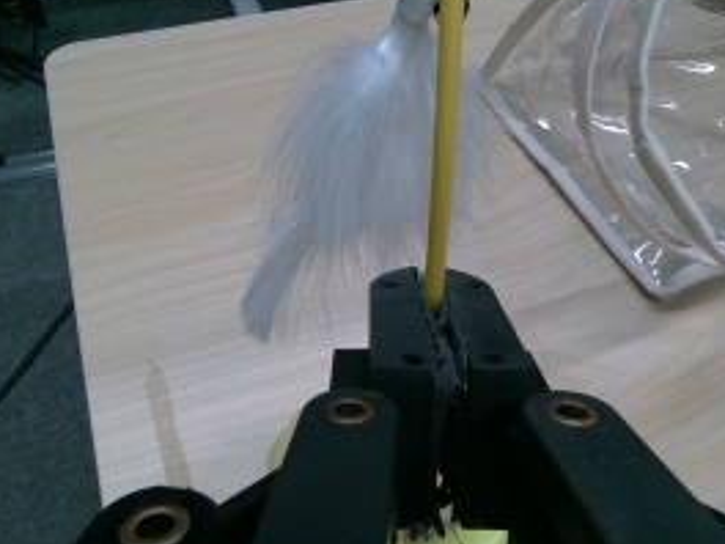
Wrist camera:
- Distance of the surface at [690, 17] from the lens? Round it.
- 50 cm, roughly.
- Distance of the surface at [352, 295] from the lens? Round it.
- 32 cm, roughly.
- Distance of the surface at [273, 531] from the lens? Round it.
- 5 cm, roughly.
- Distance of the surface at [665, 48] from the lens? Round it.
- 47 cm, roughly.
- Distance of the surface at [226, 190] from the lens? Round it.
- 36 cm, roughly.
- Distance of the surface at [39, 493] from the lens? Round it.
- 84 cm, roughly.
